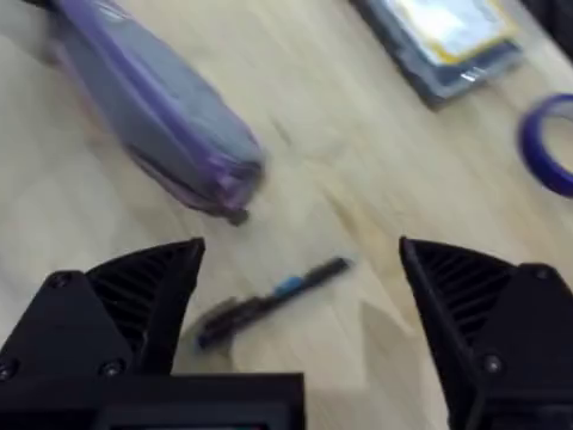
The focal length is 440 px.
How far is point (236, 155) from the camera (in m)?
0.297
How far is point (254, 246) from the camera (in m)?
0.351
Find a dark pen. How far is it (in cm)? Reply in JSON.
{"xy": [269, 302], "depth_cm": 33.4}
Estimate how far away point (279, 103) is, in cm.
39.5
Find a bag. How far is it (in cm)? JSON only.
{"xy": [151, 102], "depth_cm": 27.7}
